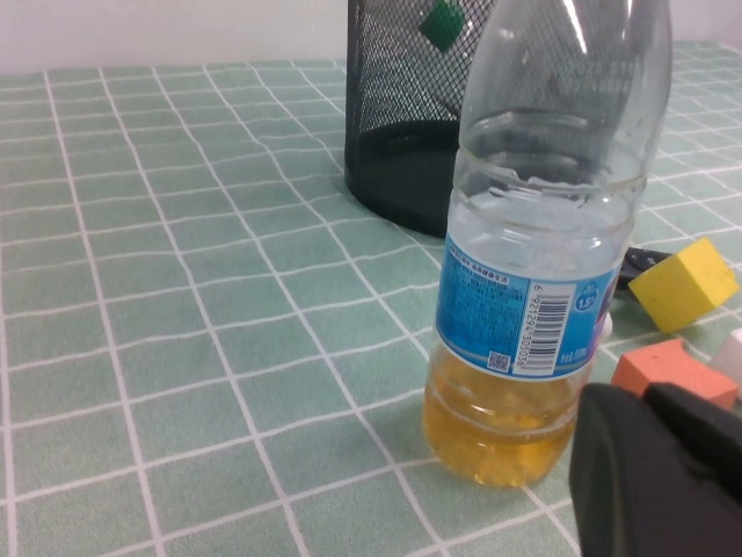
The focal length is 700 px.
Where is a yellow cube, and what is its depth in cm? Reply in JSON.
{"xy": [691, 283], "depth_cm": 37.3}
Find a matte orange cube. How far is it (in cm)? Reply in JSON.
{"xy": [663, 362], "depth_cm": 30.8}
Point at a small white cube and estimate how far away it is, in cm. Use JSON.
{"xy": [727, 359], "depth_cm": 34.9}
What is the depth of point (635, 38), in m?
0.202
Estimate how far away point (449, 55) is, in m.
0.478
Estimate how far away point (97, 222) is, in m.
0.447
